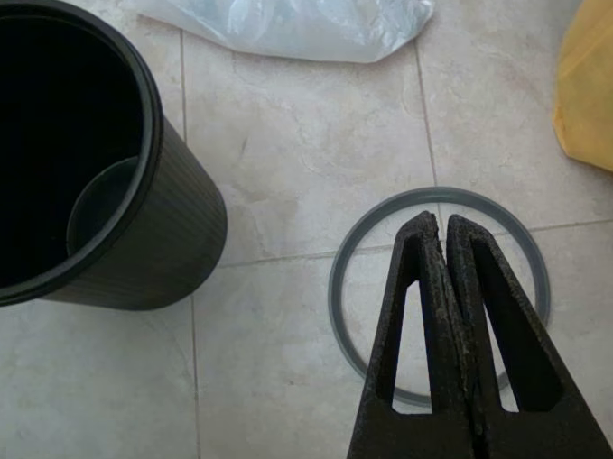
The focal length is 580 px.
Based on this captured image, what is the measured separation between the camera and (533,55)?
2.334ft

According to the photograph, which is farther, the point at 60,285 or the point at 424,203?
the point at 424,203

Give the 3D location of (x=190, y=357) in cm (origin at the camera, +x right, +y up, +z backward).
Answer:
(-13.1, -14.9, -69.2)

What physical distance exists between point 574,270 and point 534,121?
7.59 inches

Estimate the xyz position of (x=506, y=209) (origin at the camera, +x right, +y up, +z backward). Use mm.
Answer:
(234, 24, -654)

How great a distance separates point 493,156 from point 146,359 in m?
0.48

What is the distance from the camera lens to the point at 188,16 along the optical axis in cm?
75.2

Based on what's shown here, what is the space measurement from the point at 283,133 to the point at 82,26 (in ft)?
0.92

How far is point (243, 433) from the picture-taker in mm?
659

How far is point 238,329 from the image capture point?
2.269 ft

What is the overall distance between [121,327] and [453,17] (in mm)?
564

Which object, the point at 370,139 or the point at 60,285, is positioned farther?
the point at 370,139

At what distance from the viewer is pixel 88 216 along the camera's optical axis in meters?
0.75

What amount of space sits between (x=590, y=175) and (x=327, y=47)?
356 millimetres

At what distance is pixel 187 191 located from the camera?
22.10 inches

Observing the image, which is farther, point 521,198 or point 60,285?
point 521,198

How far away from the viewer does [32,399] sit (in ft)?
2.33

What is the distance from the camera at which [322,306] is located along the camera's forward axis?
681mm

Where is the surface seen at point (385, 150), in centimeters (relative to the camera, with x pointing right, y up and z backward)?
(9.8, 9.9, -71.6)

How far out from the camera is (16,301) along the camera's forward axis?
45.7 cm

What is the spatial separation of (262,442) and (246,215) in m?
0.27
